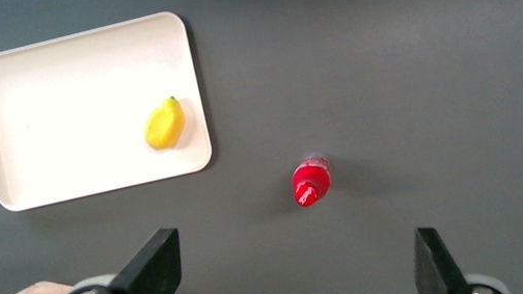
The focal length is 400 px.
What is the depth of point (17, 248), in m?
0.68
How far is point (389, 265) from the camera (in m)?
0.65
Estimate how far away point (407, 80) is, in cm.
65.1
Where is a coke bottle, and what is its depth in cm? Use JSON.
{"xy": [310, 181], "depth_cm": 49.4}
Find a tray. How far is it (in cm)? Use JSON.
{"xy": [44, 159], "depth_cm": 67.5}
